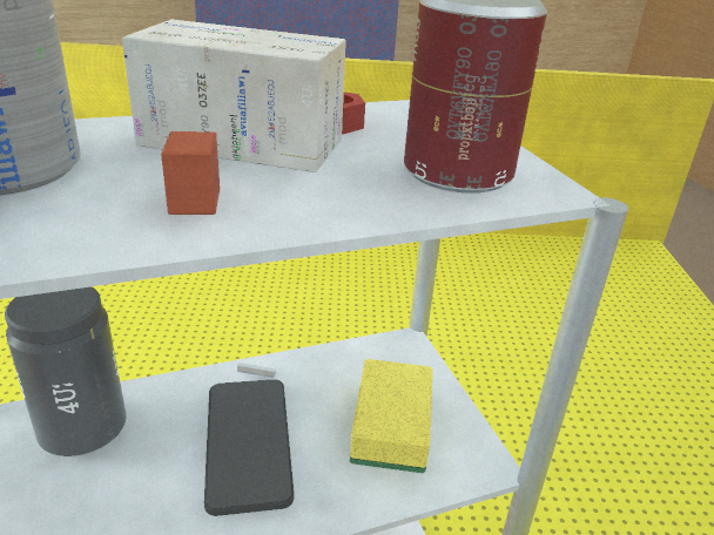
* **nearest to cam (the surface at (x=645, y=427)|the block at (x=190, y=173)):** the block at (x=190, y=173)
* **sensor-to-box at (x=238, y=90) distance:** 39 cm
* **camera-to-surface at (x=243, y=192) distance:** 38 cm
* **depth of the can at (x=471, y=87):** 36 cm
* **sensor-to-surface at (x=127, y=235) distance:** 33 cm
* **farther-by the surface at (x=68, y=53) vs the surface at (x=456, y=486):** 72 cm
* **the surface at (x=448, y=222) camera distance:** 36 cm
